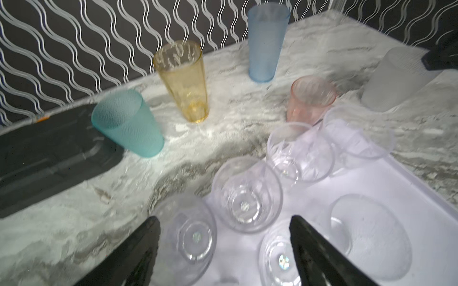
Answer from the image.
> Q: how far are the fingertips from the teal tumbler at (112, 114)?
27.7cm
> Can you confirm the black case at (56, 152) lies to the right of the end effector? Yes or no?
no
